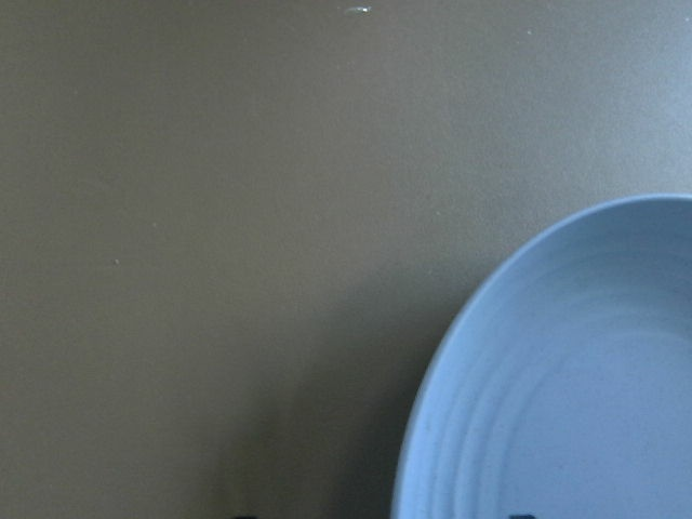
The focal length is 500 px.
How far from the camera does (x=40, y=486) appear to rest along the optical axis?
139 mm

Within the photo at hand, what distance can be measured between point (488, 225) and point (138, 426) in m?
0.137

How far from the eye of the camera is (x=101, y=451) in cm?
14.4

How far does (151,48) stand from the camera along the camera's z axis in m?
0.175

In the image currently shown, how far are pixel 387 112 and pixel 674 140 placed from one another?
0.437ft

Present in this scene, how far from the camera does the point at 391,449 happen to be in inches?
6.44

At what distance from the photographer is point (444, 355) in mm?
143

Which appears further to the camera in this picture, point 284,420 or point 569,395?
point 569,395

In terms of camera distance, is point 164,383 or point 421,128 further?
point 421,128

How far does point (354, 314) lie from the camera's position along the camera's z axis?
0.559 ft

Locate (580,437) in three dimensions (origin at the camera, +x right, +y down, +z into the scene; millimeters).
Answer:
(82, 62, 175)

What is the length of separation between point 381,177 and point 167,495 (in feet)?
0.408

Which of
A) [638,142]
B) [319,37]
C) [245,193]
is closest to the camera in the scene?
[245,193]

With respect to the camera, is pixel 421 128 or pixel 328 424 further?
pixel 421 128

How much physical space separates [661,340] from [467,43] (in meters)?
0.140

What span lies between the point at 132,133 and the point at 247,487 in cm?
11.9

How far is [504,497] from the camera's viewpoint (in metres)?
0.164

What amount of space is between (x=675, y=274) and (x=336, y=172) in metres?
0.135

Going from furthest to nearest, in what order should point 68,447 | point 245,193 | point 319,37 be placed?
point 319,37, point 245,193, point 68,447

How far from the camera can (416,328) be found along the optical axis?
0.175m

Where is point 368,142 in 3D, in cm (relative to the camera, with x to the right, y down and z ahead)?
(0.8, -4.4, 18.6)

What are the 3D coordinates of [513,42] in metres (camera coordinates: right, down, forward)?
(0.071, -0.093, 0.213)

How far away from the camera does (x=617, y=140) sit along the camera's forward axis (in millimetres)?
214
